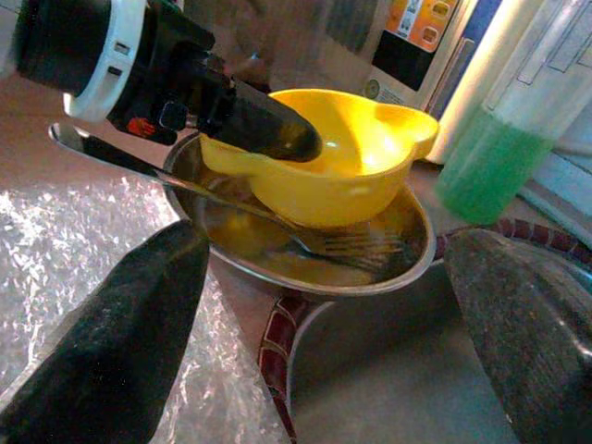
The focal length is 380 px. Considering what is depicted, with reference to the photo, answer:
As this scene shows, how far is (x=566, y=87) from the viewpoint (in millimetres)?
240

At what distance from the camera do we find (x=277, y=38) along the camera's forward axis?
366 mm

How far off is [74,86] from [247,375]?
0.427 feet

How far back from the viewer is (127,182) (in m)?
0.21

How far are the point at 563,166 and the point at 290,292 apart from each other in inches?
14.54

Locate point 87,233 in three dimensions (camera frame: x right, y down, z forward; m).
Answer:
(-0.095, 0.008, 0.172)

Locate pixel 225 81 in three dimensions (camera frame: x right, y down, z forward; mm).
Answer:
(-31, -61, 170)

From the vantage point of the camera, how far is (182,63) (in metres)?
0.16

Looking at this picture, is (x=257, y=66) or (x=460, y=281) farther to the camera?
(x=257, y=66)

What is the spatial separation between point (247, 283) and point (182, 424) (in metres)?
0.08

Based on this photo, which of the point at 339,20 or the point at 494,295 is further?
the point at 339,20

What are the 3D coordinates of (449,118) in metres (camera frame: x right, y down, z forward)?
(0.130, -0.081, 0.308)

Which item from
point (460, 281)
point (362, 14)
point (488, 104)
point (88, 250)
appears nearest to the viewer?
point (460, 281)

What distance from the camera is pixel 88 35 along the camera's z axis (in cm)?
13.7

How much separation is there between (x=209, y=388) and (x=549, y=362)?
0.343ft

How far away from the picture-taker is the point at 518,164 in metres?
0.28

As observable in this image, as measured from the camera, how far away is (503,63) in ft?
0.89

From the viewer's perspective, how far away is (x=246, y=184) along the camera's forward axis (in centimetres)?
22.3

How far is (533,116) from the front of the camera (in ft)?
0.84

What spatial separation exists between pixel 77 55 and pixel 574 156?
17.53 inches

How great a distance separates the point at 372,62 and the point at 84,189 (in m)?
0.28

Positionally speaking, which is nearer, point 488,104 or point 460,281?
point 460,281

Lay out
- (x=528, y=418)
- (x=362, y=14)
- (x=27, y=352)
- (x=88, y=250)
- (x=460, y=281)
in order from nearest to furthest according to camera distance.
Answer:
1. (x=528, y=418)
2. (x=460, y=281)
3. (x=27, y=352)
4. (x=88, y=250)
5. (x=362, y=14)
